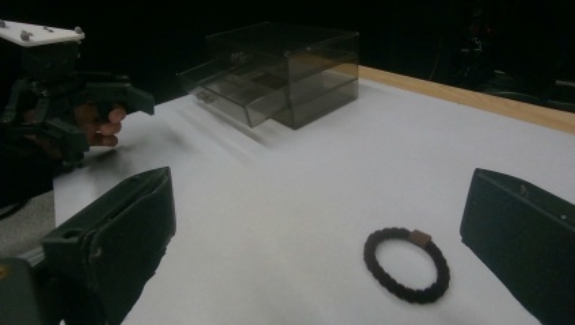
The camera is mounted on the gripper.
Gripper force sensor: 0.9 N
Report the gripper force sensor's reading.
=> The gripper force sensor reads 0.9 N.
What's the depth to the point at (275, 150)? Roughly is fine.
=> Approximately 378 millimeters
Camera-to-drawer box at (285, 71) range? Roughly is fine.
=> Approximately 370 millimeters
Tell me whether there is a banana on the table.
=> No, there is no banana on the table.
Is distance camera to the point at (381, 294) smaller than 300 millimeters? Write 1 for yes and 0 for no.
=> 1
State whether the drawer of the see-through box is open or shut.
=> The drawer is open.
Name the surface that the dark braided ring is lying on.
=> On the white tabletop.
